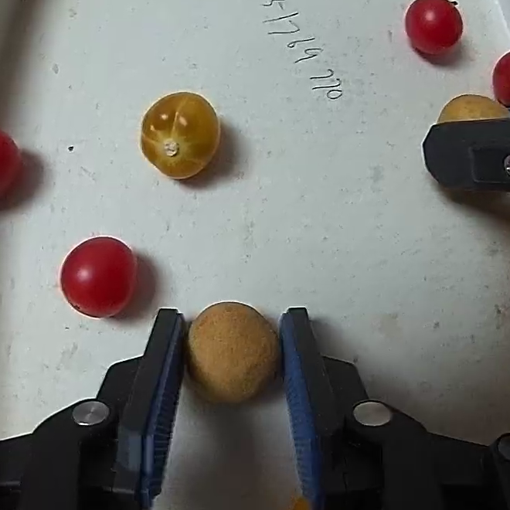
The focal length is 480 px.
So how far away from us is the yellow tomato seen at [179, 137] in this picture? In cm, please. 12.8 cm.
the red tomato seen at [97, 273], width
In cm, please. 2.0 cm.
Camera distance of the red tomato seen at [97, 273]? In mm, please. 116 mm.
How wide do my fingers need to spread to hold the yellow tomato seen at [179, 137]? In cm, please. 2.3 cm.
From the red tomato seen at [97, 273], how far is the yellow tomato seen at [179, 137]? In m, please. 0.042 m.
